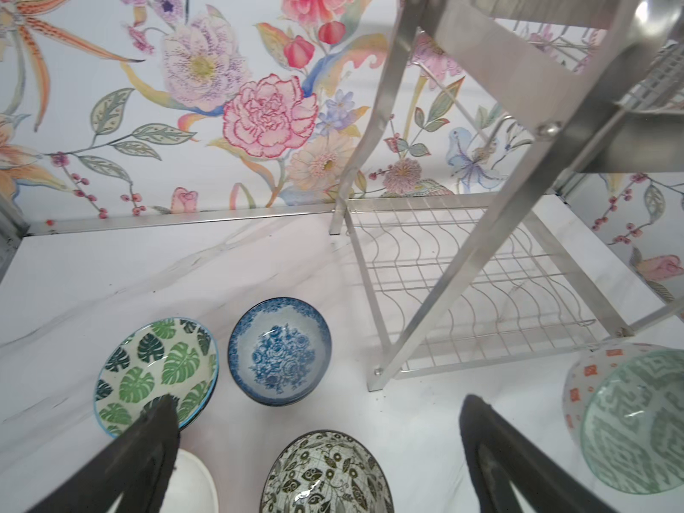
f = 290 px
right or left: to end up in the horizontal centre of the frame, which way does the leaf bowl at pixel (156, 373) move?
right
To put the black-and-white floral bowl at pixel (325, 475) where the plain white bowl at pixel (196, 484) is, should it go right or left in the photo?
left
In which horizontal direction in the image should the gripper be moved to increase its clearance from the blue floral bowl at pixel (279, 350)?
right
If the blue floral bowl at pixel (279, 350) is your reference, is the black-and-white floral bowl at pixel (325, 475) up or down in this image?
down
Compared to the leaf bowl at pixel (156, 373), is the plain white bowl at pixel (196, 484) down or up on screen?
down
